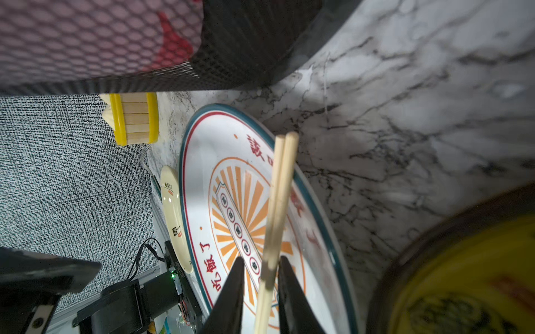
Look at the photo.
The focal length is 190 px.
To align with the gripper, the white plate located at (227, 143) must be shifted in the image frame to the right.
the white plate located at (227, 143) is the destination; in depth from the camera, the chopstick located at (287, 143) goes farther
